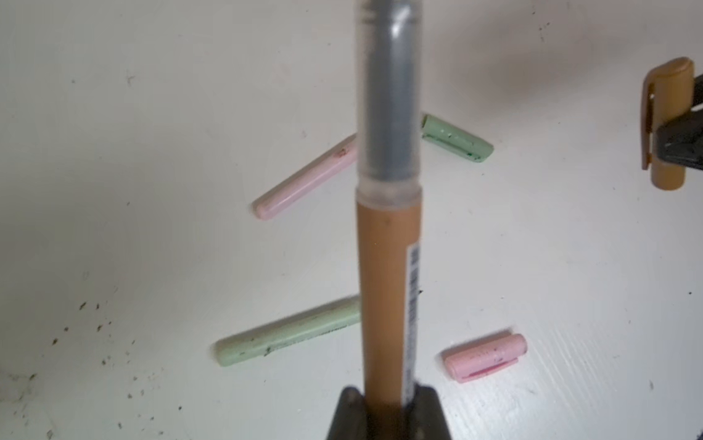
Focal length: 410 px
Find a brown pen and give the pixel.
385,269
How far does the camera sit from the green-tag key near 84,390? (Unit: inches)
I'd need a view that shows the green-tag key, and this one doesn't.
